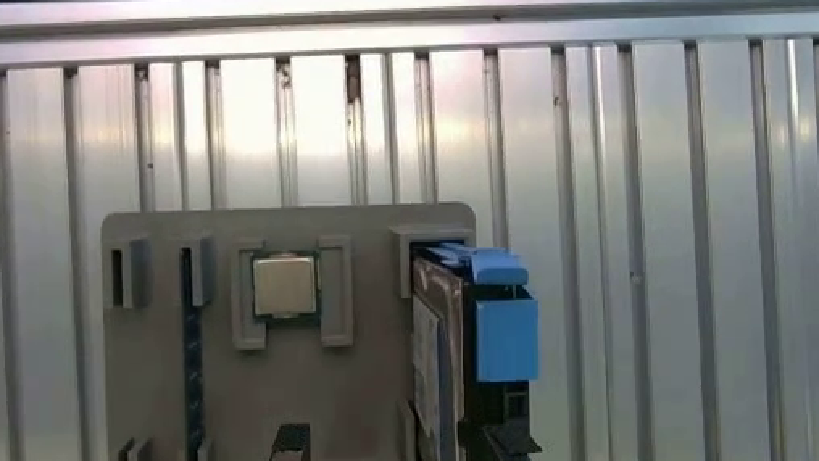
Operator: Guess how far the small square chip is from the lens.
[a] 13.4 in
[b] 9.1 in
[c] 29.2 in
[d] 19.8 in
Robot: [a] 13.4 in
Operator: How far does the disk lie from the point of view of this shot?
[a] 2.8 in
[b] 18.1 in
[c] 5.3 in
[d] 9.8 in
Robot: [d] 9.8 in
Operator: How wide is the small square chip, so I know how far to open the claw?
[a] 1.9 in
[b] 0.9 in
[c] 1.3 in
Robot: [c] 1.3 in
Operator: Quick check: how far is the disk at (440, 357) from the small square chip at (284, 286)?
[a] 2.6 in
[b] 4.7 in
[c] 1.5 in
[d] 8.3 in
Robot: [b] 4.7 in
